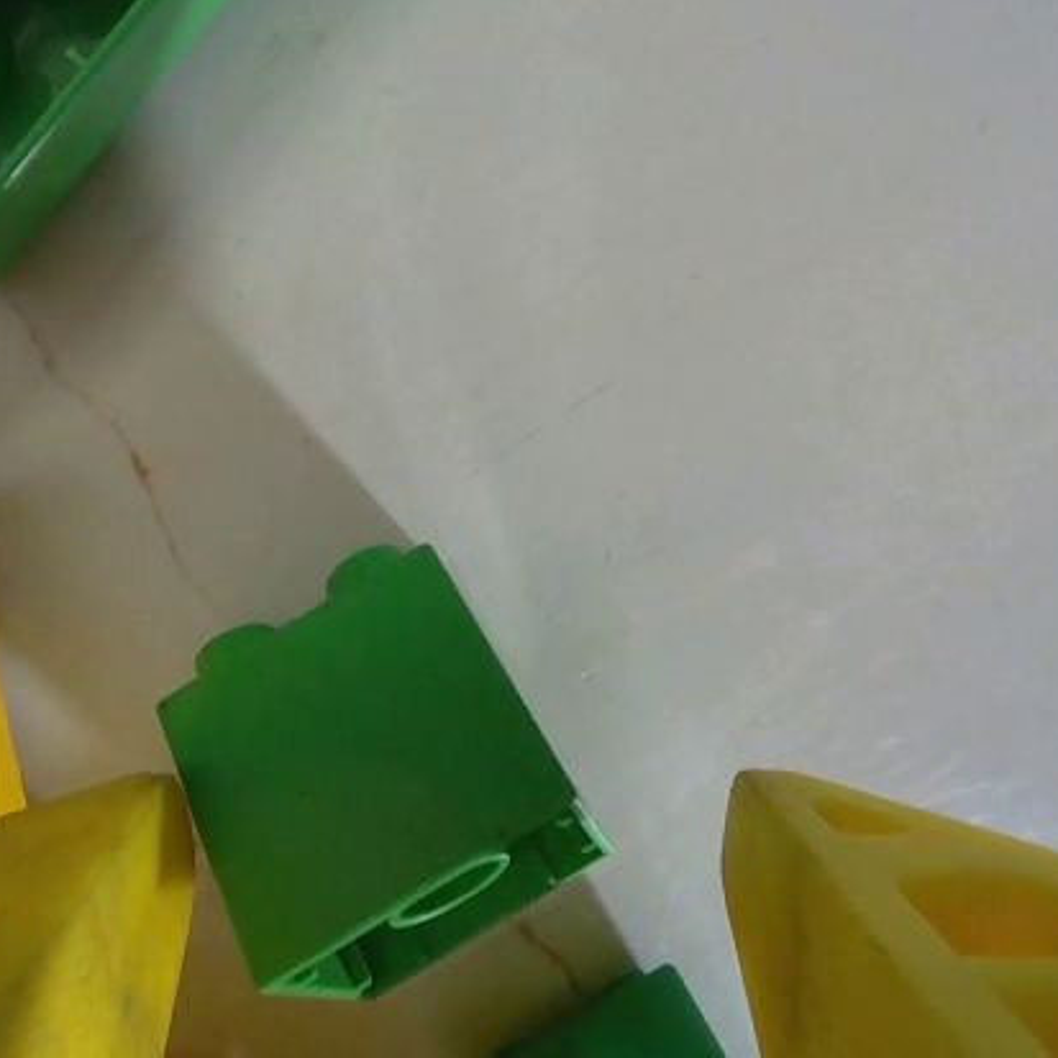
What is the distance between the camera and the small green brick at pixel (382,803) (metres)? Roughly 0.09 metres.
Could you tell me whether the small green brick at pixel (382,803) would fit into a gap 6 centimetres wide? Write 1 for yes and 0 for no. 1
